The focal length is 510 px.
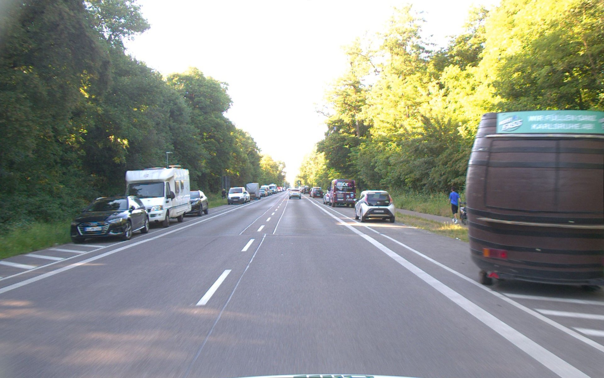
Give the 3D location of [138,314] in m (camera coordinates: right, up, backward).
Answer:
(-2.10, -1.52, -6.34)

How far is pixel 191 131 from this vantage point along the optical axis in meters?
64.4

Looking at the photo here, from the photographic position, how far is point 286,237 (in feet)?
52.5

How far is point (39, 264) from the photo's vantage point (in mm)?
11788

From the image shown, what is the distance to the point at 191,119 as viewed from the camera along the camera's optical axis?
233ft

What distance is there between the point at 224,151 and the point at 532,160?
69.7 metres

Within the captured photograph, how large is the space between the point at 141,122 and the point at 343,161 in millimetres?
49051

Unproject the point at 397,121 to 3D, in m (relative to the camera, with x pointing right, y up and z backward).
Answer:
(8.50, 5.79, -47.72)

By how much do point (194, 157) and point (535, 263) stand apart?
5958 centimetres

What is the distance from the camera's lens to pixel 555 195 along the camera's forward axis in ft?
23.8

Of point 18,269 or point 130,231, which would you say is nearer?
point 18,269

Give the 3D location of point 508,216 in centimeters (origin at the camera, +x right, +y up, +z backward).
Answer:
(305, -44, -768)

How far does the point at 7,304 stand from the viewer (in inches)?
288

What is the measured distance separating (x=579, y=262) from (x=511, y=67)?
1793 centimetres

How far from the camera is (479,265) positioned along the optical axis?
8.31m

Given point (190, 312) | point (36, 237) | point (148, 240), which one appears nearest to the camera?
point (190, 312)

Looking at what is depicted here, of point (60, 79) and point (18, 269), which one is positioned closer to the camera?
point (18, 269)

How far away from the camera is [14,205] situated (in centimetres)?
2281

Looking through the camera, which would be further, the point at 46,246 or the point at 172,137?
the point at 172,137

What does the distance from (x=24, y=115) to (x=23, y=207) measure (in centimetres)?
731

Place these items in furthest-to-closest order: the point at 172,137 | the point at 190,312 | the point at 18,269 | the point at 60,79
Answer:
the point at 172,137 → the point at 60,79 → the point at 18,269 → the point at 190,312

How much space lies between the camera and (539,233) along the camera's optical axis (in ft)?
22.1

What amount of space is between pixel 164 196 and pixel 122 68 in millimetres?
12335
